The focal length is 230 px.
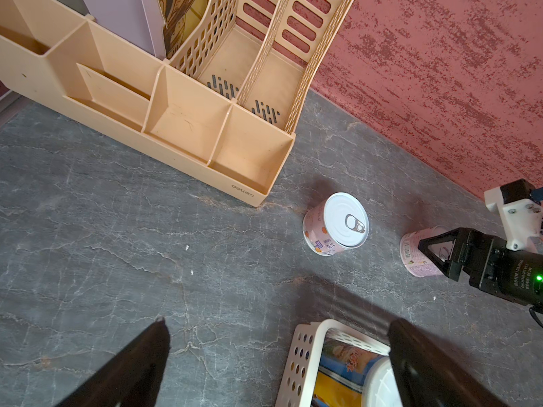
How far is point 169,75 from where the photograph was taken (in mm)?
259

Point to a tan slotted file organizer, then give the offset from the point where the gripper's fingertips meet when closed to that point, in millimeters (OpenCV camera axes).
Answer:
(202, 116), offset (-92, -154, 201)

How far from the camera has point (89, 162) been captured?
28.3 cm

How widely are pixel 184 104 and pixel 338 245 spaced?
263mm

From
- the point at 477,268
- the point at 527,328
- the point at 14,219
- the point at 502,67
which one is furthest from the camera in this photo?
the point at 527,328

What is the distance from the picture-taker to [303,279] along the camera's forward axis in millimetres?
328

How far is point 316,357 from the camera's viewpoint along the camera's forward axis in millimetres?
217

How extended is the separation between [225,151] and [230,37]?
0.784 feet

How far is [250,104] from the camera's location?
394mm

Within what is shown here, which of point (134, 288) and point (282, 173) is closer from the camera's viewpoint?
point (134, 288)

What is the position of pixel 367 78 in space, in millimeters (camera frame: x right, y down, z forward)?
(192, -233, 447)

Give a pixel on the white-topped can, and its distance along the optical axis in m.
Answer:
(337, 223), 0.307 m

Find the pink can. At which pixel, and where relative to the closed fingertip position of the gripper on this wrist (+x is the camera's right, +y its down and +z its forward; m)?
(414,253), offset (0.244, 0.031, 0.293)

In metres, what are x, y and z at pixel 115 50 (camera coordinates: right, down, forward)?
(-0.169, -0.157, 0.253)

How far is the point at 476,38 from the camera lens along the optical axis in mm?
343

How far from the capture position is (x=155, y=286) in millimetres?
265

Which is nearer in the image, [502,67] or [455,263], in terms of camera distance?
[455,263]

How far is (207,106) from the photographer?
27.9cm

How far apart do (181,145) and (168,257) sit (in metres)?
0.132

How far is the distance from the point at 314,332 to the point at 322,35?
44.4 cm
